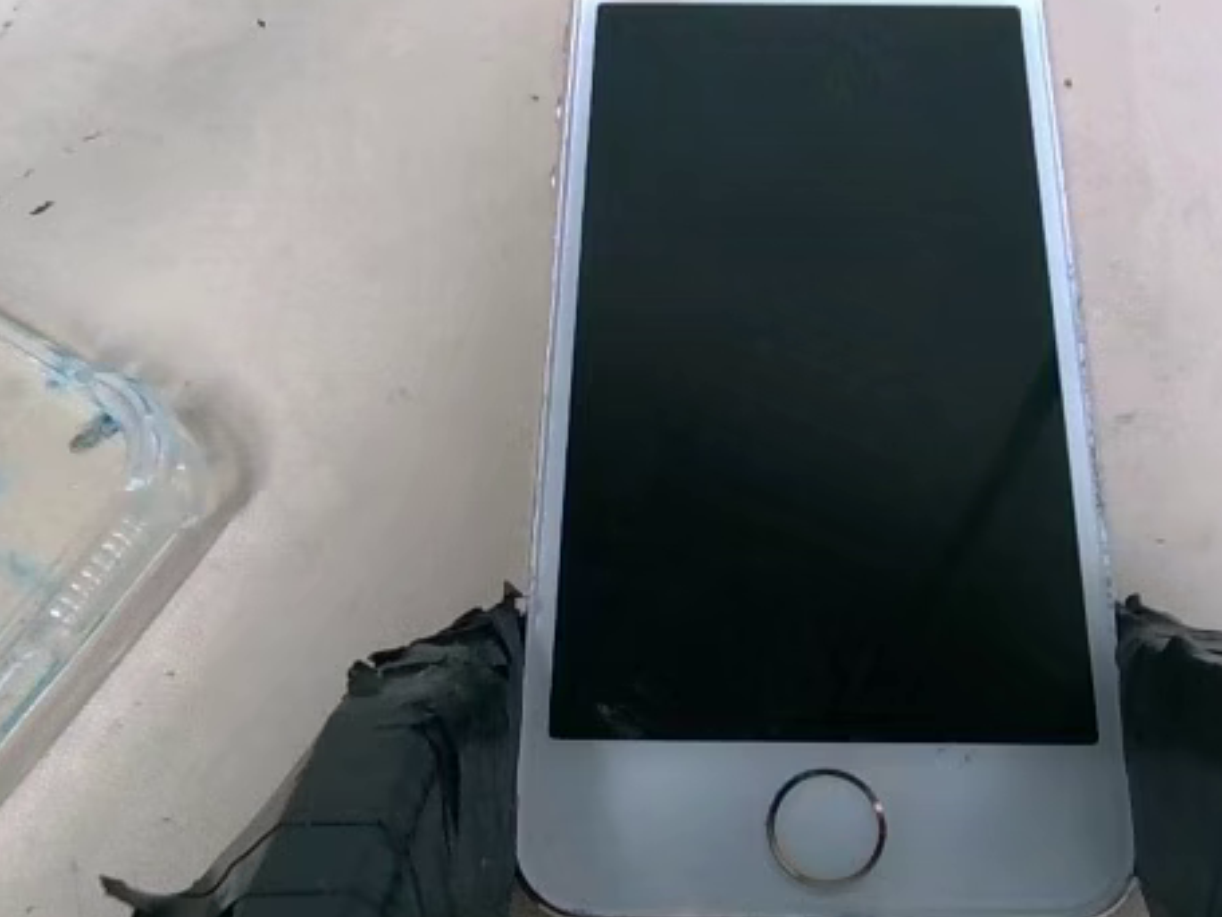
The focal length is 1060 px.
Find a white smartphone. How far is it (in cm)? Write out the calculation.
Location: (818, 414)
Opposite edges: (542, 433), (1089, 433)
Size in the image = 1089 - 542 = 547 px
Real size ≈ 5.4 cm
Depth = focal length * real size / size in the image = 1060 * 5.4 / 547 = 10.5 cm
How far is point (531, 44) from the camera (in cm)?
12.6
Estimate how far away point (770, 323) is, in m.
0.11
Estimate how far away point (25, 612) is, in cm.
10.2
